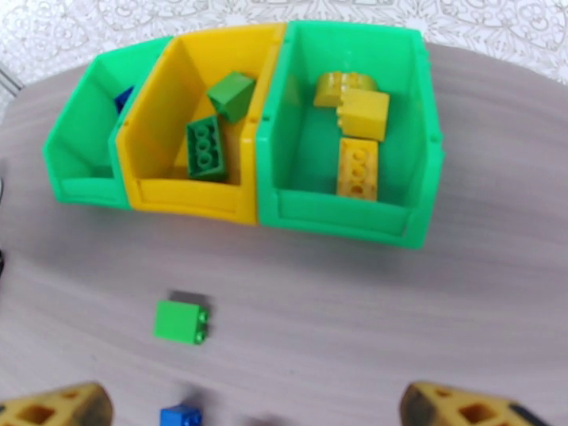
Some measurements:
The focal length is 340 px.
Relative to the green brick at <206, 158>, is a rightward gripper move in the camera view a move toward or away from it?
Away from.
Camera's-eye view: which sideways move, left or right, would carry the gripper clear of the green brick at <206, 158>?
Right.
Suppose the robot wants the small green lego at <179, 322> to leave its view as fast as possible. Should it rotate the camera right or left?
Right.
